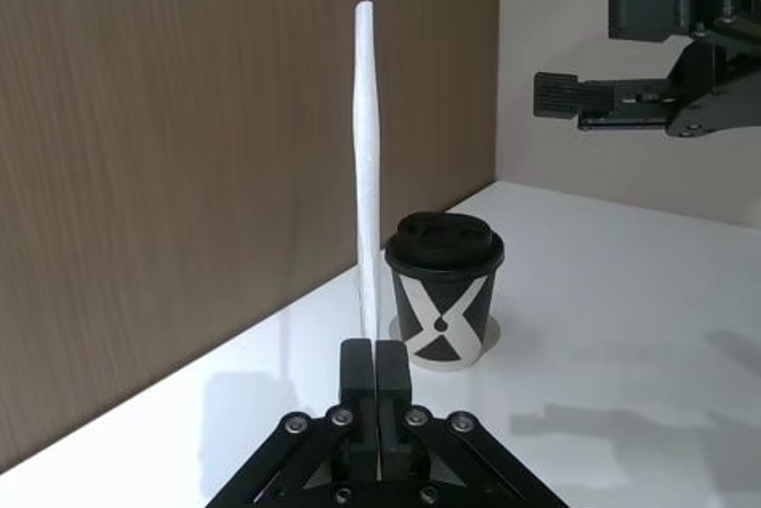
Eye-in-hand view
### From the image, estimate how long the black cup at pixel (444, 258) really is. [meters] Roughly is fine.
0.12 meters.

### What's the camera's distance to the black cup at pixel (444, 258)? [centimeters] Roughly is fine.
45 centimeters.

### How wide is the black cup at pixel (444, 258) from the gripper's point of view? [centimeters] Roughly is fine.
7 centimeters.

